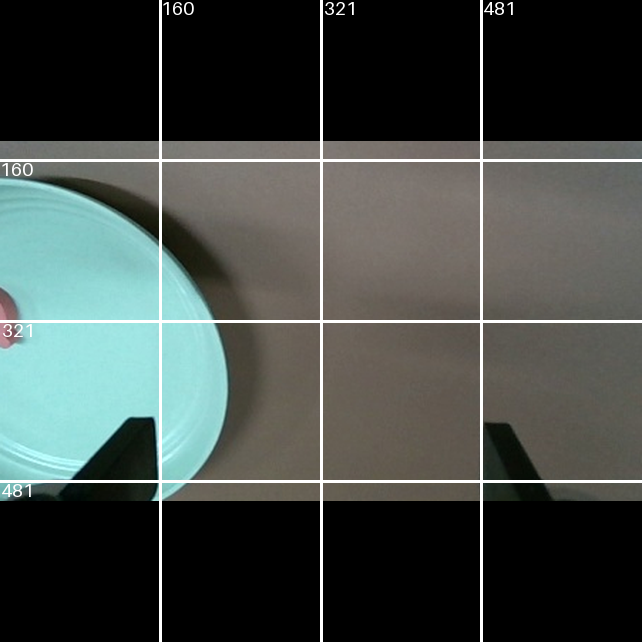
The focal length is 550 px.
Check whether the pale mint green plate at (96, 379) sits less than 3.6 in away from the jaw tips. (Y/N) N
